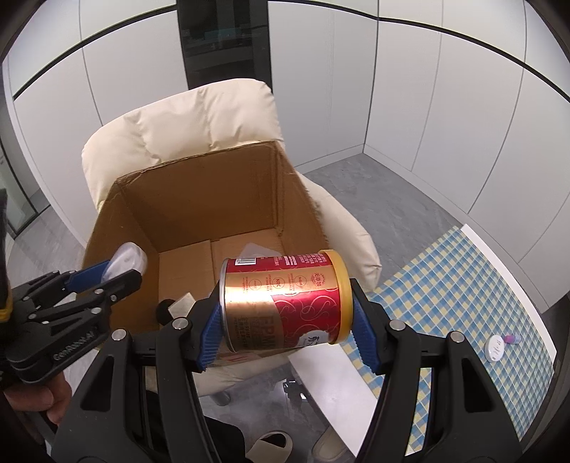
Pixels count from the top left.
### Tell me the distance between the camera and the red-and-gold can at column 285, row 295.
95 mm, roughly.

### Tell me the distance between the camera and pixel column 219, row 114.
466 mm, roughly.

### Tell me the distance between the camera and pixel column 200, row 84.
694 mm, roughly.

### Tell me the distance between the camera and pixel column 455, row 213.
1058 mm, roughly.

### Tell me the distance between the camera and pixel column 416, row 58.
791 mm, roughly.

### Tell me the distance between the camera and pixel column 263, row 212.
456 mm, roughly.

